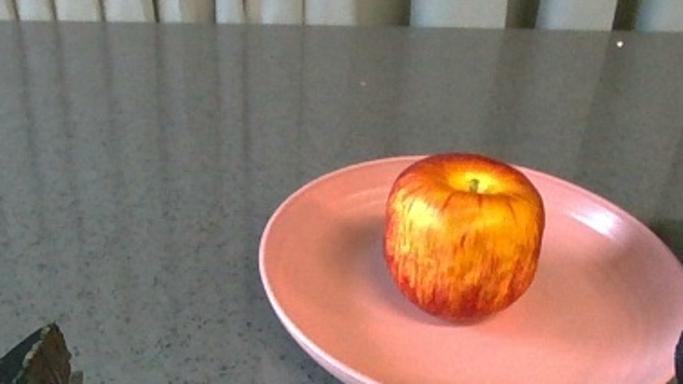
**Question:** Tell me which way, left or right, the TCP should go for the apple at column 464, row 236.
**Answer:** Right.

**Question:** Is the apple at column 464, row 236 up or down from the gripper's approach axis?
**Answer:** Down.

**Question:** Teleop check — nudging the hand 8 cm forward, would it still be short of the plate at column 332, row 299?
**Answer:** Yes.

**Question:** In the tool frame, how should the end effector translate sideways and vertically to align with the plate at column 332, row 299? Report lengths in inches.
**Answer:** 0.4 in right and 5.8 in down.

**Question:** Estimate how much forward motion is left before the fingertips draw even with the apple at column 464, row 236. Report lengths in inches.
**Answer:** Approx. 6.5 in.

